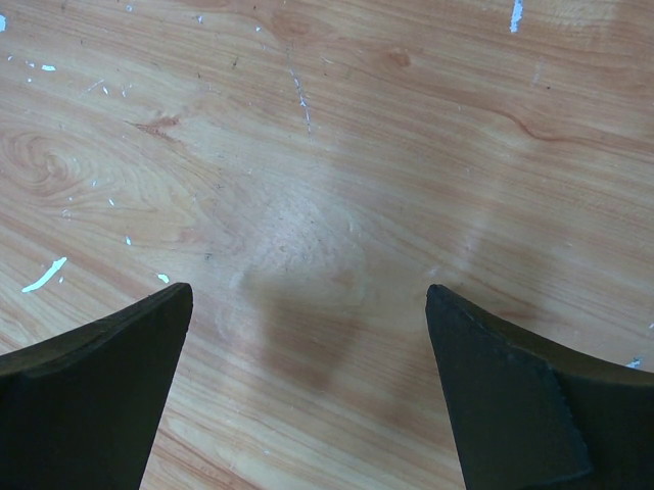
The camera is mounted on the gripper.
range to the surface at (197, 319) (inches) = 7.1
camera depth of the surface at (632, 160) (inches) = 5.4
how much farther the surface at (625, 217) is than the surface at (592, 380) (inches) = 3.0
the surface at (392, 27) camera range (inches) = 6.2
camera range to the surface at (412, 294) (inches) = 6.2
